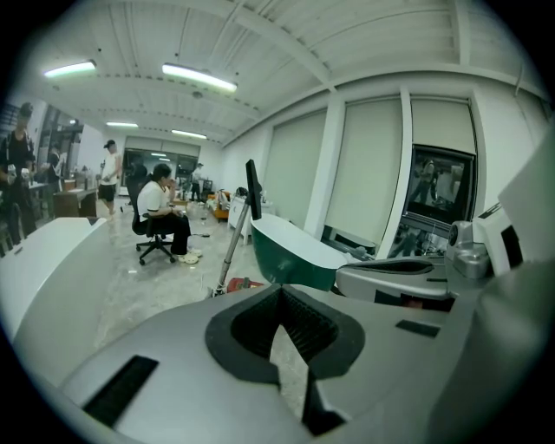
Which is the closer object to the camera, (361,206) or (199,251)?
(361,206)

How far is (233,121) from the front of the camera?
10.618ft

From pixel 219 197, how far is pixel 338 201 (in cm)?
292.1

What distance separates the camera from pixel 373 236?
127.9 cm

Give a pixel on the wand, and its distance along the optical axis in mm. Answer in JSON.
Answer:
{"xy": [232, 251], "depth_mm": 644}

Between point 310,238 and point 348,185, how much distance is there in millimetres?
838

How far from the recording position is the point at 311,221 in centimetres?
176.6

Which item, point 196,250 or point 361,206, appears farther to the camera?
point 196,250

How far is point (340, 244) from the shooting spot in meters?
1.946

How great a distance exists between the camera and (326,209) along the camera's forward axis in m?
1.718

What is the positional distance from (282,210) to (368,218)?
1493 mm

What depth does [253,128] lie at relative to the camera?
318.5cm

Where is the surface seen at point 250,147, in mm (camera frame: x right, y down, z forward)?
(-799, -1965, 3245)

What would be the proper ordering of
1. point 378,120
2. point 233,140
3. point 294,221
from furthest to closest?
point 233,140
point 294,221
point 378,120

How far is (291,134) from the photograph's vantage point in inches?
90.69

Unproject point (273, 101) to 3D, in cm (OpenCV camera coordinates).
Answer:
(-12.4, -242.1, 211.4)

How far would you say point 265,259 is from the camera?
1.420 meters

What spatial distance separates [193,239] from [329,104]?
9.938 ft
